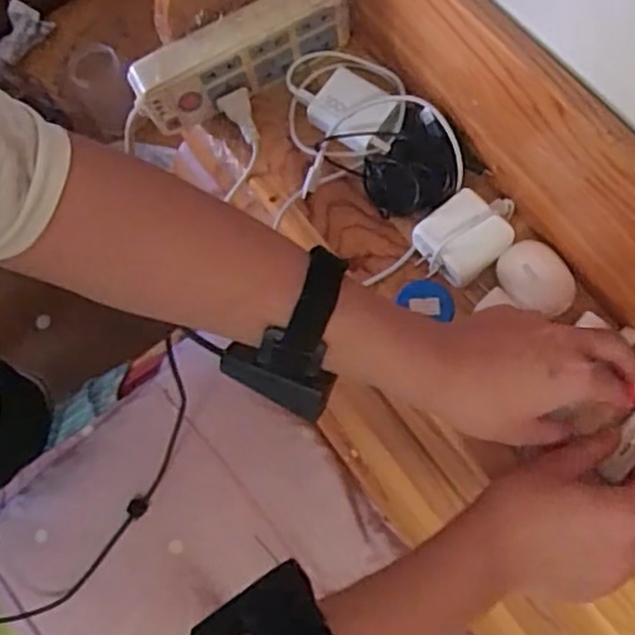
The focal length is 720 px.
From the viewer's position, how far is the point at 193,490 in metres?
0.842

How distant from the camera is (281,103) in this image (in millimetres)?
572

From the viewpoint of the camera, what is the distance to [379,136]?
0.525m

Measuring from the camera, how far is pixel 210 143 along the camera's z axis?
58.0cm

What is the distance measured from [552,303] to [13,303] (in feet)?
3.884

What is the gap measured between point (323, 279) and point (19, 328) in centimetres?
116.1

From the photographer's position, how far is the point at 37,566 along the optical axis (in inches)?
34.57

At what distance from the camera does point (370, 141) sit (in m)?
0.537

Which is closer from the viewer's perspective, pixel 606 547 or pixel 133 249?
pixel 133 249

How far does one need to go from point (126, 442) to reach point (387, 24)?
589 mm

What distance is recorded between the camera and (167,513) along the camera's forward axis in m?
0.843

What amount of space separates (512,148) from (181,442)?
0.534 meters

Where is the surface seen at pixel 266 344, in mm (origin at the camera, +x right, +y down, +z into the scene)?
(-27, 14, 415)

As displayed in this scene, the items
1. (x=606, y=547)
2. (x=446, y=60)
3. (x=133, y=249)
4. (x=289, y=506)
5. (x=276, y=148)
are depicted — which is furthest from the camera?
(x=289, y=506)

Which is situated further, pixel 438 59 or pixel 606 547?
pixel 438 59

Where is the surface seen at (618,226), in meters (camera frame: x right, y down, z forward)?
(0.185, -0.056, 0.424)

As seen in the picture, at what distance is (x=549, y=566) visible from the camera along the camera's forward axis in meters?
0.430

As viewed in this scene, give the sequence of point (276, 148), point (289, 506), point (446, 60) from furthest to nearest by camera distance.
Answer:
point (289, 506) → point (276, 148) → point (446, 60)

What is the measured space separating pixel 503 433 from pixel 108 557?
0.567 m

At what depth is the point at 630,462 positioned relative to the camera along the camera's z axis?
0.486 metres

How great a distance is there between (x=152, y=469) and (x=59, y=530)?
119 millimetres

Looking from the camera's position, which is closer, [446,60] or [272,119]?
[446,60]

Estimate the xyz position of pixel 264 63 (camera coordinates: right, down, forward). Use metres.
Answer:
(-0.041, -0.197, 0.546)
